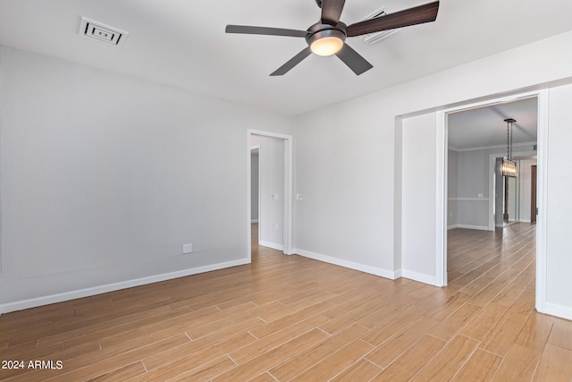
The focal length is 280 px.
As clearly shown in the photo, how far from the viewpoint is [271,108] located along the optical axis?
462 centimetres

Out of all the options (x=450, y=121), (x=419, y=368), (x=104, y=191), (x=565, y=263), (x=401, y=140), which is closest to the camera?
(x=419, y=368)

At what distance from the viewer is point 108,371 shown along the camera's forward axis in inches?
70.5

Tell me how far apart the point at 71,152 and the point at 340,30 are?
9.79ft

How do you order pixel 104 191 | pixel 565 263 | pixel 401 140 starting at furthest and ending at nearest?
1. pixel 401 140
2. pixel 104 191
3. pixel 565 263

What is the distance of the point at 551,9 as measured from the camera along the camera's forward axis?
2070 mm

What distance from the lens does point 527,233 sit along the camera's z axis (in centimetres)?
741

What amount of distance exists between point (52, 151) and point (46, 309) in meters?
1.59

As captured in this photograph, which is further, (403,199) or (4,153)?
(403,199)

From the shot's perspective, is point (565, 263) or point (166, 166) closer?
point (565, 263)

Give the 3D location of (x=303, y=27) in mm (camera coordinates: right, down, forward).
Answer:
(144, -1356, 2289)

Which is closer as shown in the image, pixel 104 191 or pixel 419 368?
pixel 419 368

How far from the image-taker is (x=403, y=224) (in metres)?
3.74

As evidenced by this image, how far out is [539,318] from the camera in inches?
98.8

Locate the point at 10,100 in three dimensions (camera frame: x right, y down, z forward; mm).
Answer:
(-2666, -873, 2670)

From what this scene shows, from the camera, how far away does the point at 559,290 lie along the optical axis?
2.55m

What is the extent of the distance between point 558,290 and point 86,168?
4.89 metres

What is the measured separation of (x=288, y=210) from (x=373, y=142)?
6.49ft

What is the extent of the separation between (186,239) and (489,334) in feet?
11.3

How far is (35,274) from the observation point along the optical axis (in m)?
2.79

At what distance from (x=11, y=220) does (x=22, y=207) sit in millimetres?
144

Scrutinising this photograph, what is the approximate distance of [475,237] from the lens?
6.79 meters

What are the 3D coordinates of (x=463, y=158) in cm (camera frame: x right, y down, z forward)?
(552, -100, 859)
